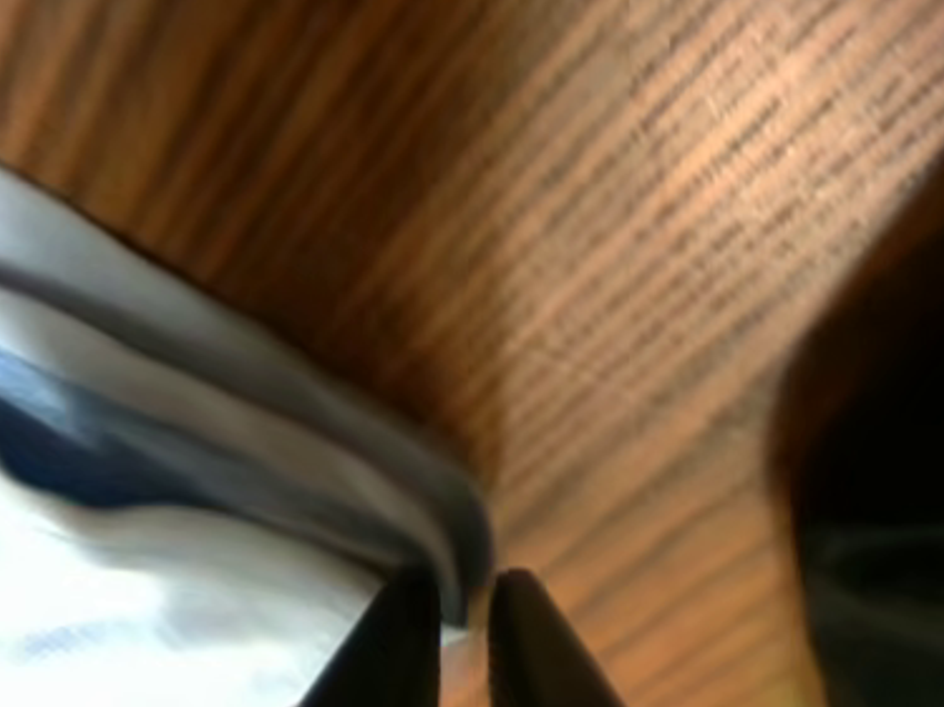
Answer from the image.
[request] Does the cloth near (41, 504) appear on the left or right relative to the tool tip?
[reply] Left.
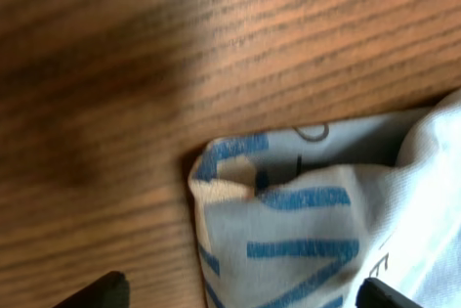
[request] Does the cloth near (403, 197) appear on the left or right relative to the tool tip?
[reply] Right.
